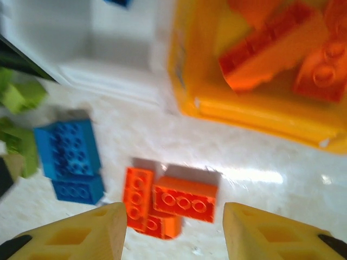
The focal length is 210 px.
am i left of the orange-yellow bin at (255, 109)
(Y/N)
Y
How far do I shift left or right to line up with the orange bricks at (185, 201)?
0.5 inches to the right
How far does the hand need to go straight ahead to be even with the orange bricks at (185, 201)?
approximately 3.8 inches
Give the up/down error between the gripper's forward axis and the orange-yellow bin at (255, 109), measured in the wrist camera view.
1.0 inches up
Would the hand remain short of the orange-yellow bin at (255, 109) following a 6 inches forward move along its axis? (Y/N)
N
